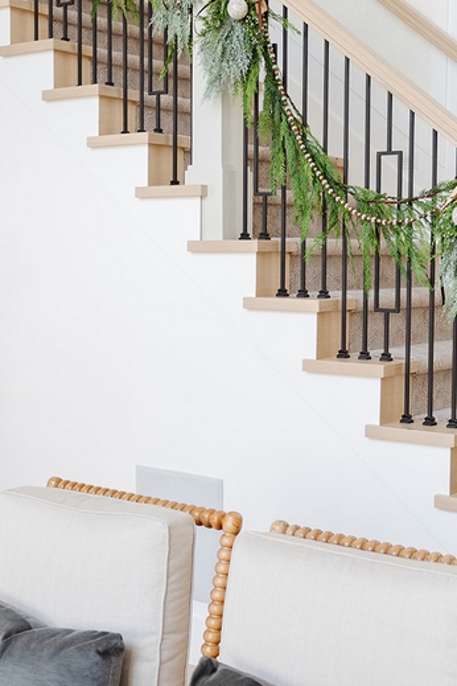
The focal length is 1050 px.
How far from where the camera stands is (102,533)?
2364 mm

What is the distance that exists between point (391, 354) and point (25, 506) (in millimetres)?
1369

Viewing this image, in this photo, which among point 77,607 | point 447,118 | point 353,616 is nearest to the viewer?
point 353,616

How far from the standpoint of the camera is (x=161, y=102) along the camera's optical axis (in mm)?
4613

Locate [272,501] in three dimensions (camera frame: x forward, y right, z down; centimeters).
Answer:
(342, 15, 52)

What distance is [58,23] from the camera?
4310 mm

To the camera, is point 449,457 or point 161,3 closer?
point 449,457

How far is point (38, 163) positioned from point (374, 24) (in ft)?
5.99

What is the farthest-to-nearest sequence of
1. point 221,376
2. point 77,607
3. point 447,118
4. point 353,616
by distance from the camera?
point 221,376, point 447,118, point 77,607, point 353,616

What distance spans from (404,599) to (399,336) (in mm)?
1891

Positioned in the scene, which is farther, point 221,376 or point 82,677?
point 221,376

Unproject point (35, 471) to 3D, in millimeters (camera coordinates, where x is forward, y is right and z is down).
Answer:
(4171, -753, 500)

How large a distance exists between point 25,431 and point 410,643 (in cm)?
260

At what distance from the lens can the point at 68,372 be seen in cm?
401

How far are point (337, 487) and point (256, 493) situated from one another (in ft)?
1.05

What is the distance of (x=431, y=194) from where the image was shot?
2.99 meters

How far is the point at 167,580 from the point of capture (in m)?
2.28

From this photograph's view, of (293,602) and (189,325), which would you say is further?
(189,325)

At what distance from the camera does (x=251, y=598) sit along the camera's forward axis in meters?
2.07

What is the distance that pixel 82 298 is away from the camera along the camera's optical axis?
393 cm

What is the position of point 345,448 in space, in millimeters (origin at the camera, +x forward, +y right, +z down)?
(3240, 363, 327)

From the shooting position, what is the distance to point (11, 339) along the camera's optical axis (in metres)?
4.21

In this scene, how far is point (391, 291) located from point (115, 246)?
1.06 metres
